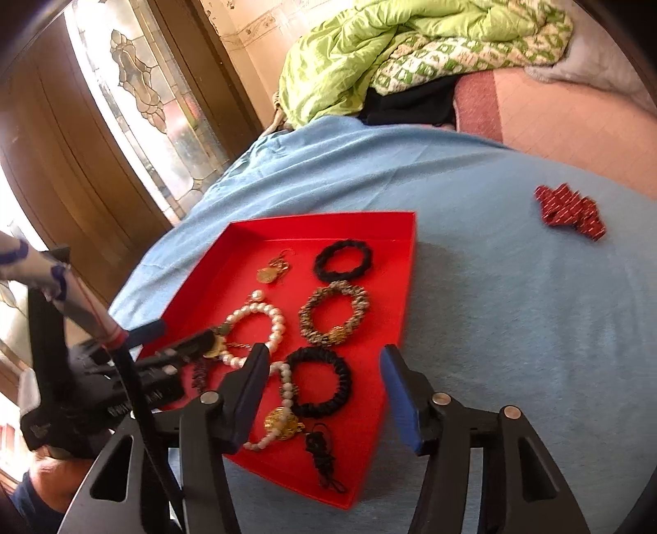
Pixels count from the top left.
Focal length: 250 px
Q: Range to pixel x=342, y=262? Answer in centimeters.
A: 25 centimeters
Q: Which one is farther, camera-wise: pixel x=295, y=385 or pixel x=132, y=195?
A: Pixel x=132, y=195
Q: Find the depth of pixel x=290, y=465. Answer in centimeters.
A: 13 centimeters
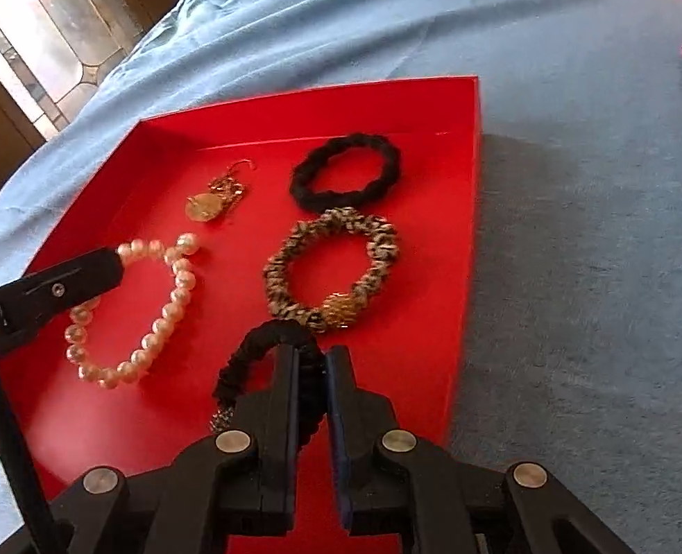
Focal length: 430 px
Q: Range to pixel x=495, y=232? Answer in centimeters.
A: 18 centimeters
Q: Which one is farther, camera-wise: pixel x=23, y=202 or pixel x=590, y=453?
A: Pixel x=23, y=202
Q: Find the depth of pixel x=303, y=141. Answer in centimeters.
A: 25 centimeters
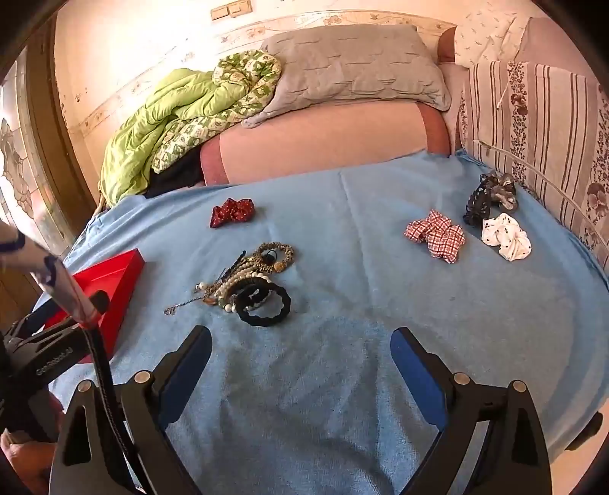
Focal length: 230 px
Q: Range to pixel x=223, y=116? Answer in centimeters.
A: 58 centimeters
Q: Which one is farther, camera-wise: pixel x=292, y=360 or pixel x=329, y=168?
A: Pixel x=329, y=168
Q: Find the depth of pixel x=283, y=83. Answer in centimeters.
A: 52 centimeters
